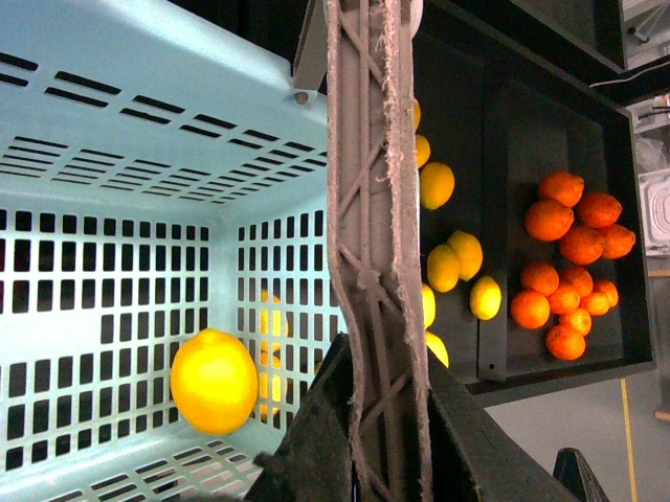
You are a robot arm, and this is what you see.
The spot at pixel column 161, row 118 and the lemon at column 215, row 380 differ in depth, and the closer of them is the spot at pixel column 161, row 118.
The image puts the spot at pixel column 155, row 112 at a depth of 184mm.
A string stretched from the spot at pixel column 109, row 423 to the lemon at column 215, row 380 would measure 90mm.
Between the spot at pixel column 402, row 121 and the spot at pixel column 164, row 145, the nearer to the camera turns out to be the spot at pixel column 402, row 121.
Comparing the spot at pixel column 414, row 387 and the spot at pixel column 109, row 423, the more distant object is the spot at pixel column 109, row 423.
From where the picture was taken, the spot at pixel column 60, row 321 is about 295mm away.
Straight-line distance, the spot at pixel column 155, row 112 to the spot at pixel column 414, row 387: 169mm.
